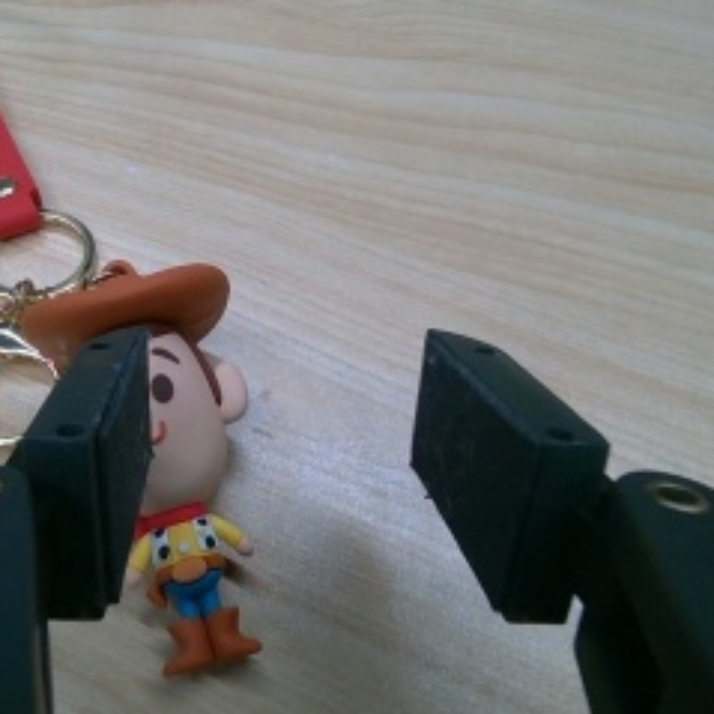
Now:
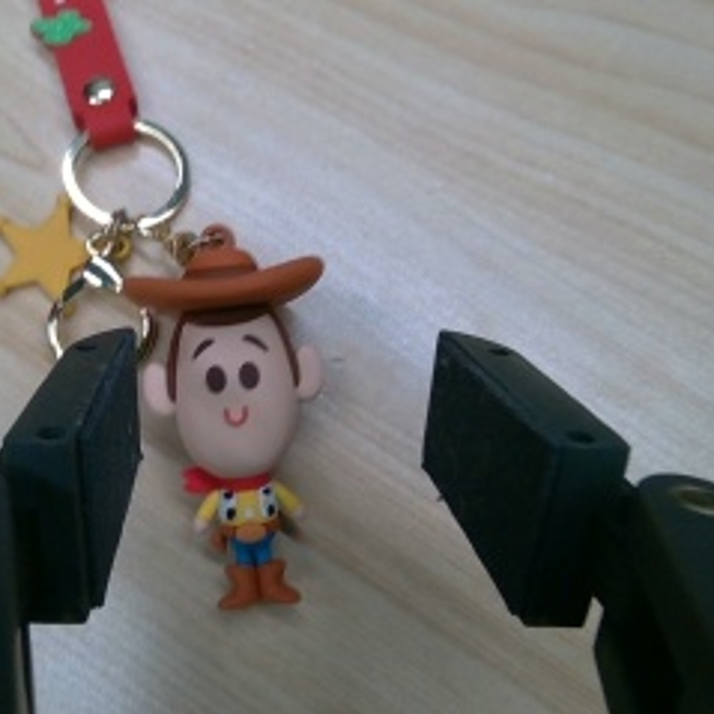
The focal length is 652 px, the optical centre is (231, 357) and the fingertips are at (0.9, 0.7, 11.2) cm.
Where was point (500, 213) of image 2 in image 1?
[401, 244]
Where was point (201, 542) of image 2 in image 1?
[135, 600]
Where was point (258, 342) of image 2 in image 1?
[169, 354]
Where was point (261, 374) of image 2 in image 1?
[175, 387]
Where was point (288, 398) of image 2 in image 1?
[211, 417]
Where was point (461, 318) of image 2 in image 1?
[380, 336]
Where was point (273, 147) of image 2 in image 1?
[173, 218]
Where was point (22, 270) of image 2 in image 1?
out of view
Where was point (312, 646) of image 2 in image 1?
out of view
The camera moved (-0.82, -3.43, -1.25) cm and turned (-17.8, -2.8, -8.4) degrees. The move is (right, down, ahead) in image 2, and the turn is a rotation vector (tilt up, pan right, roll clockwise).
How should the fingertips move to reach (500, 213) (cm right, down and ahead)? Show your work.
Same point in image 1: (401, 244)
Lens distortion: small
Corrected for the turn = (401, 244) rotated by (17.8, 2.8, 8.4) degrees = (488, 46)
Shift in y = 46 - 213 = -167 px
Pixels from centre = 46 - 357 = -311 px
Depth = (focal length * move down - pixels from centre * move ahead) / shift = (652 * (-3.43) - (-311) * (-1.25)) / (-167) = (-2236.36 - 388.75) / (-167) = -2625.11 / (-167) = 15.7 cm
Right of the camera = (x - centre x) * depth / focal length = (500 - 231) * 15.7 / 652 = 6.5 cm
Down from the camera = (y - centre y) * depth / focal length = (213 - 357) * 15.7 / 652 = -3.5 cm
Offset = (right, down, depth) - fingertips = (6.5, -3.5, 15.7) - (0.9, 0.7, 11.2) = (5.6, -4.2, 4.5) cm
Between the fingers? no
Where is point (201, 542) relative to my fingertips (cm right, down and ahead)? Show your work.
Same point in image 1: (135, 600)
Lens distortion: small
Corrected for the turn = (135, 600) rotated by (17.8, 2.8, 8.4) degrees = (154, 374)
Shift in y = 374 - 542 = -168 px
Pixels from centre = 374 - 357 = 17 px
Depth = (focal length * move down - pixels from centre * move ahead) / shift = (652 * (-3.43) - 17 * (-1.25)) / (-168) = (-2236.36 - (-21.25)) / (-168) = -2215.11 / (-168) = 13.2 cm
Right of the camera = (x - centre x) * depth / focal length = (201 - 231) * 13.2 / 652 = -0.6 cm
Down from the camera = (y - centre y) * depth / focal length = (542 - 357) * 13.2 / 652 = 3.7 cm
Offset = (right, down, depth) - fingertips = (-0.6, 3.7, 13.2) - (0.9, 0.7, 11.2) = (-1.5, 3.0, 2.0) cm
Between the fingers? no
